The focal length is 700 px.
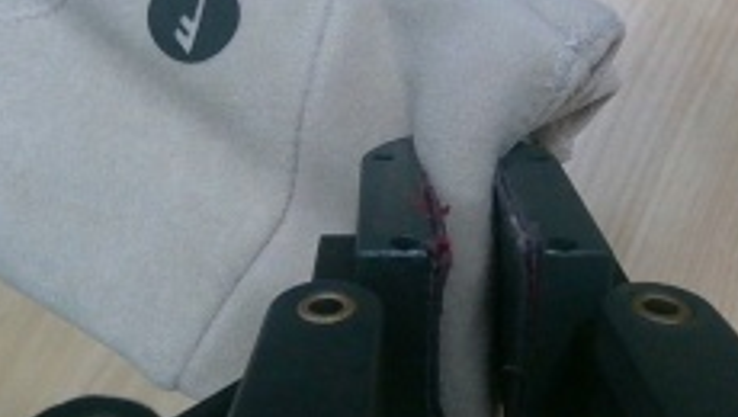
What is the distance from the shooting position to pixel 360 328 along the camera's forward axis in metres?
0.07

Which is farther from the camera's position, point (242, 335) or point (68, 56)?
point (68, 56)

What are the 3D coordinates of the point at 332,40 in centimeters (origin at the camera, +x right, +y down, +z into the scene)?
(-0.6, -2.8, 11.5)

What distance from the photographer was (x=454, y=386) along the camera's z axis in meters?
0.09

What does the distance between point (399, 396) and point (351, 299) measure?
1.5 cm

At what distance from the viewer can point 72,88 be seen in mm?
139

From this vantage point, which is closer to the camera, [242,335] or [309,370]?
[309,370]

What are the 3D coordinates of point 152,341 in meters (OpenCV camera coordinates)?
(-0.037, 0.023, 0.122)

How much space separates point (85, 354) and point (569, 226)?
10.03 inches

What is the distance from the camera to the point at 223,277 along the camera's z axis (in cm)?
12.0

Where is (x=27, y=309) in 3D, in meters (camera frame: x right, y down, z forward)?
(-0.148, 0.044, 0.308)

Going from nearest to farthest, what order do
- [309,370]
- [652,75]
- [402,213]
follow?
[309,370] < [402,213] < [652,75]

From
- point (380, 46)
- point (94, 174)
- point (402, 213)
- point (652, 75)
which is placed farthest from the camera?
point (652, 75)

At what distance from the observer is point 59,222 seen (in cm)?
13.5

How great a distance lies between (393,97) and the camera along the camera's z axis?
0.367 ft

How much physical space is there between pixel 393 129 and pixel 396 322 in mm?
42

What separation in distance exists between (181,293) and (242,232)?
0.01 m

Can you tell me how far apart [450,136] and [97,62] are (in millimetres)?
79

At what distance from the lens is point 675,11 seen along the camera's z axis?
25.1 cm

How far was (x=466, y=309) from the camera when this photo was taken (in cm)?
9.2

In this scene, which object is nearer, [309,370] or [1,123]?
[309,370]

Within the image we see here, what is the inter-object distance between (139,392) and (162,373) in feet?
0.53

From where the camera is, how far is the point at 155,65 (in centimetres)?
13.2
